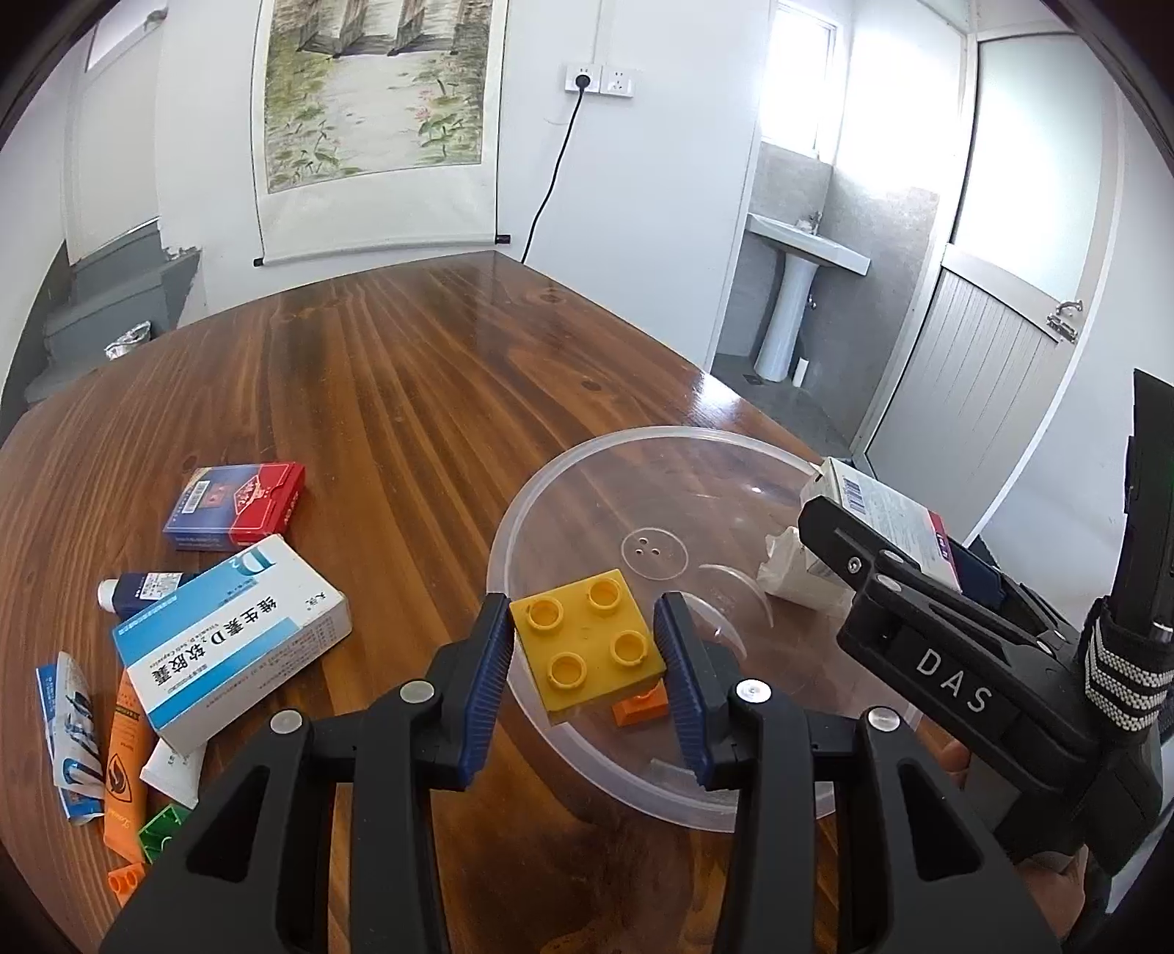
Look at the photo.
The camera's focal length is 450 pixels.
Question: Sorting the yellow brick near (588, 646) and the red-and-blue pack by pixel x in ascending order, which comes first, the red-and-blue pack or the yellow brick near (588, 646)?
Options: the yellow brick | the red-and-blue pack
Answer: the red-and-blue pack

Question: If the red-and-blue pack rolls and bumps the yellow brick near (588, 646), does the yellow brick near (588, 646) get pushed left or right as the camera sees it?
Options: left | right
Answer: right

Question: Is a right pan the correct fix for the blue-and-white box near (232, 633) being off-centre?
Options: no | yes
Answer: no

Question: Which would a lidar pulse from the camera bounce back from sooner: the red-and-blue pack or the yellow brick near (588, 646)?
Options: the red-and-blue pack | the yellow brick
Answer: the yellow brick

